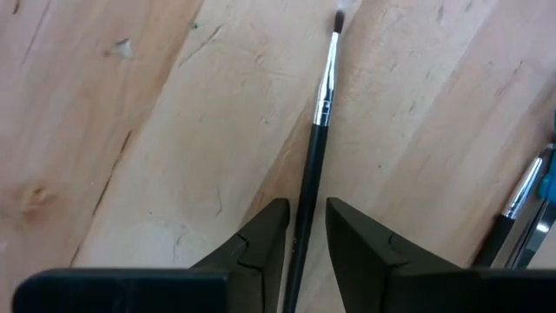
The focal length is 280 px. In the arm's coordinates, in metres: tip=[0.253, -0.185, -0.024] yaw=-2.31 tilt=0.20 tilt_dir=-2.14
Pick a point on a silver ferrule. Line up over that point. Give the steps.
Silver ferrule: at (325, 99)
Where the gripper would land: (306, 208)
Offset right in the image ≈ 0.003 m
Offset up in the image ≈ 0.042 m
Image right, in the arm's axes = (cos(yaw), sin(yaw)) = (cos(-2.31), sin(-2.31)) = (-0.674, -0.739)
Image up, in the arm's axes = (-sin(yaw), cos(yaw)) = (0.739, -0.674)
Move = offset right × image right + offset up × image up = 0.003 × (-0.674, -0.739) + 0.042 × (0.739, -0.674) = (0.029, -0.031) m
Goal = tip + move = (0.253, -0.185) + (0.029, -0.031) = (0.282, -0.216) m
Length of the move = √(0.029² + (-0.031)²) = 0.042 m
Already lined up (within 0.02 m)? 0.042 ≥ 0.02, so no
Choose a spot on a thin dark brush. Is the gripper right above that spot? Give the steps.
Thin dark brush: at (339, 20)
Where the gripper would land: (306, 208)
Offset right in the image ≈ 0.007 m
Offset up in the image ≈ 0.066 m
Image right, in the arm's axes = (cos(yaw), sin(yaw)) = (cos(-2.31), sin(-2.31)) = (-0.674, -0.739)
Image up, in the arm's axes = (-sin(yaw), cos(yaw)) = (0.739, -0.674)
Move = offset right × image right + offset up × image up = 0.007 × (-0.674, -0.739) + 0.066 × (0.739, -0.674) = (0.044, -0.050) m
Goal = tip + move = (0.253, -0.185) + (0.044, -0.050) = (0.297, -0.235) m
Length of the move = √(0.044² + (-0.050)²) = 0.067 m
Lined up (within 0.02 m)? 0.067 ≥ 0.02, so no
